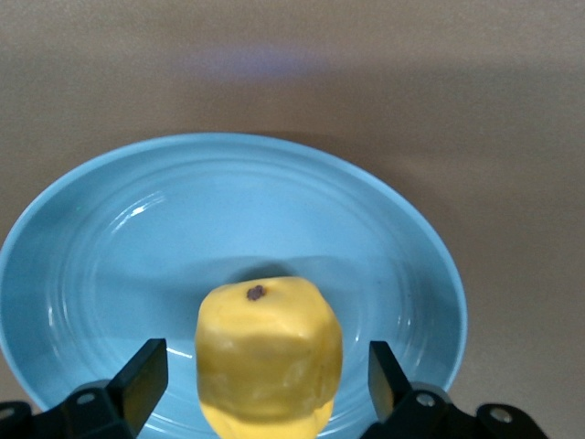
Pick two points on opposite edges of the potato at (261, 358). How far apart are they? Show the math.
Physical size ≈ 5.5 cm
Opposite edges: (196, 358), (342, 358)
Apparent size = 342 - 196 = 146 px
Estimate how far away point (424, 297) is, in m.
0.152
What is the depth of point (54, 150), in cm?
13.7
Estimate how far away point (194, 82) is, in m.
0.126
